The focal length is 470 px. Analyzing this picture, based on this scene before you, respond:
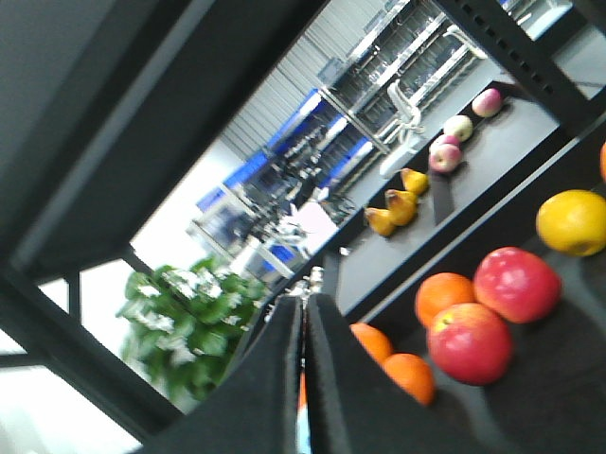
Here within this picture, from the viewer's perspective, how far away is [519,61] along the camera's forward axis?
2.319ft

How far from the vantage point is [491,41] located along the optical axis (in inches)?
27.82

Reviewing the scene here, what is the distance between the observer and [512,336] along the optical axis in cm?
60.6

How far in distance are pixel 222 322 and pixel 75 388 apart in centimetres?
155.3

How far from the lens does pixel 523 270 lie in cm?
55.7

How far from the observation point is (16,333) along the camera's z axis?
969 millimetres

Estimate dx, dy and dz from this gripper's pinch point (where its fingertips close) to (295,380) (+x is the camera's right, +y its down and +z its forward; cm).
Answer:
(-0.2, 0.0, -3.6)

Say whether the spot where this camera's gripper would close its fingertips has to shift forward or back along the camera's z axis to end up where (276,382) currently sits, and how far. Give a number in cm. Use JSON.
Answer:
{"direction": "back", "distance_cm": 4.3}

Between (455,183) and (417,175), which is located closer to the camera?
(455,183)

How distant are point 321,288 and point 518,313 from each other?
2.814 feet

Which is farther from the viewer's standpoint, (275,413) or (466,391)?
(466,391)

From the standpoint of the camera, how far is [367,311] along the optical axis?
0.95m

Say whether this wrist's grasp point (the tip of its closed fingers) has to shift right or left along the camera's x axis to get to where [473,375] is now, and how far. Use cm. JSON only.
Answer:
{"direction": "right", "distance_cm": 19.3}

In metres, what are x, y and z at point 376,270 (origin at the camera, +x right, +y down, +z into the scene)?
(0.183, 0.149, 1.235)

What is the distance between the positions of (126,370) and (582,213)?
92.5 cm

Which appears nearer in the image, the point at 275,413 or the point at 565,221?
the point at 275,413

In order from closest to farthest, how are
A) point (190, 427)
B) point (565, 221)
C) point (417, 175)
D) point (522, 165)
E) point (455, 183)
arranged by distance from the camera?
1. point (190, 427)
2. point (565, 221)
3. point (522, 165)
4. point (455, 183)
5. point (417, 175)

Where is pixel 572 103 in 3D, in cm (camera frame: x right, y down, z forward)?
(40.1, -16.7, 72.0)

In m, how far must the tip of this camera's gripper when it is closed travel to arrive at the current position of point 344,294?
1.21

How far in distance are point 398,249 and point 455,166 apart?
11.53 inches

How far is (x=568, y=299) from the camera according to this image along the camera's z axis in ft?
1.88

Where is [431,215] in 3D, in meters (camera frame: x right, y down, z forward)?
(0.319, 0.004, 1.207)

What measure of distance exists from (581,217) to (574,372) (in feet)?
0.61

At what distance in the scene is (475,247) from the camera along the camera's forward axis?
767 mm

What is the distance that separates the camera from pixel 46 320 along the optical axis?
1.03 meters

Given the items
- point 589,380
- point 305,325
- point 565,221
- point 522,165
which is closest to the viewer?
point 305,325

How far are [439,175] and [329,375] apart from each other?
51.30 inches
